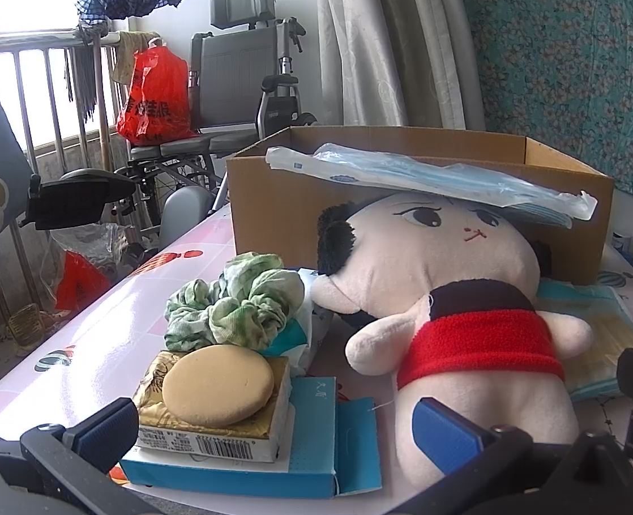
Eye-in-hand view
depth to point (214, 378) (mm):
177
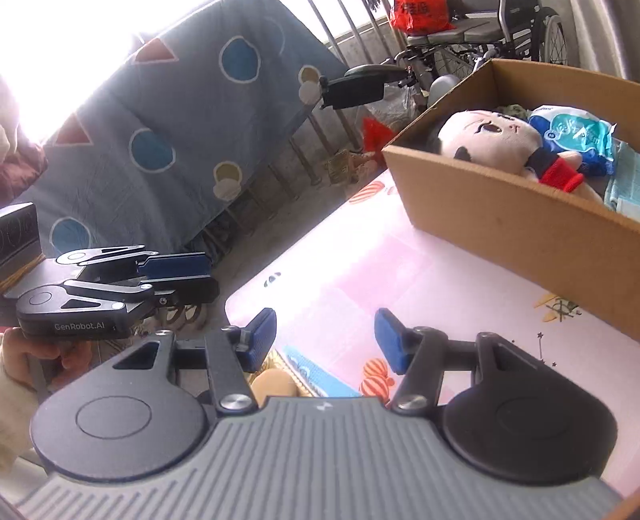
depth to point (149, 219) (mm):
1206
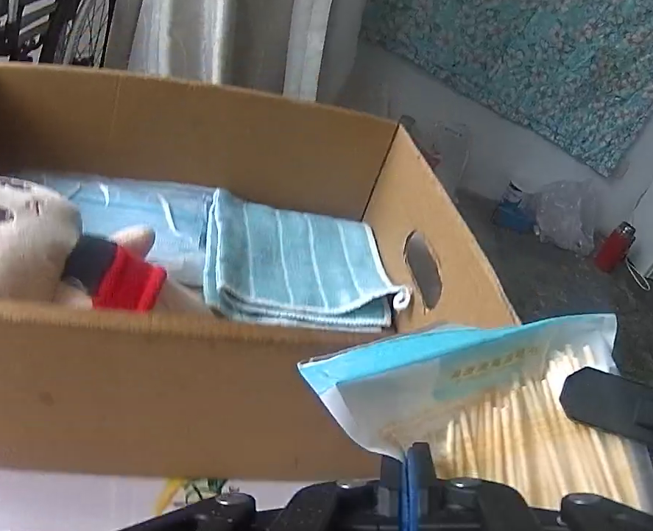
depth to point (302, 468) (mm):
294
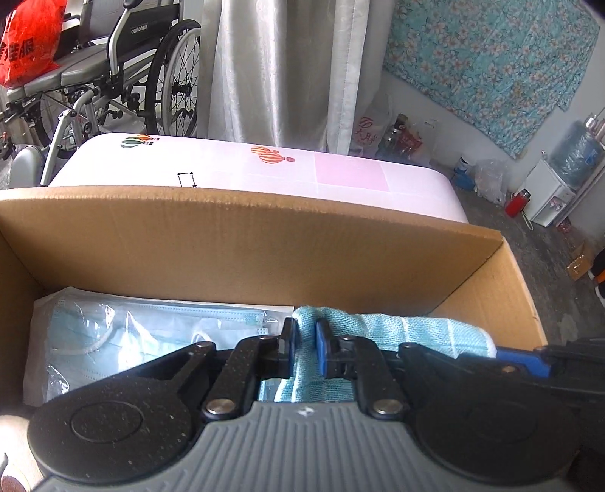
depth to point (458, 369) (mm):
70
